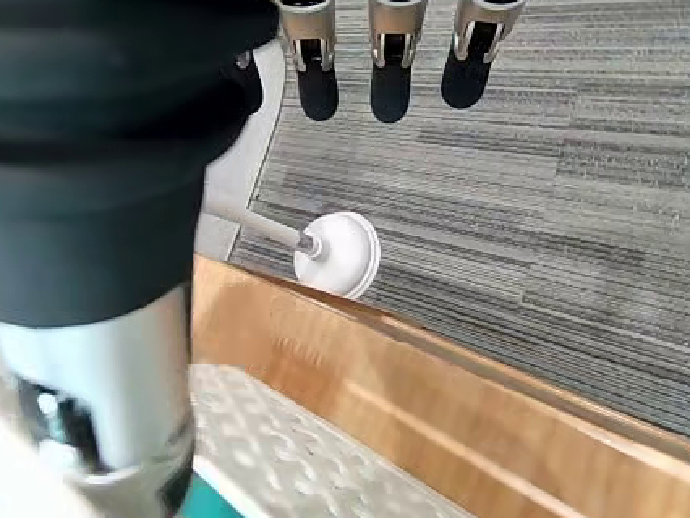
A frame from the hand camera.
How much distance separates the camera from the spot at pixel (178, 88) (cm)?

It's roughly 5.8 cm from the lens.

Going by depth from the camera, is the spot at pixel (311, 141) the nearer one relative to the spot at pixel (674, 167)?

No

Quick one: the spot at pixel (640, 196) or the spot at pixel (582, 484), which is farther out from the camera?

The spot at pixel (640, 196) sits farther back.

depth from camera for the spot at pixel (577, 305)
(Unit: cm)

Its depth is about 56.7 cm.

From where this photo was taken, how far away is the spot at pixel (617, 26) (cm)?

Approximately 60.8 cm.

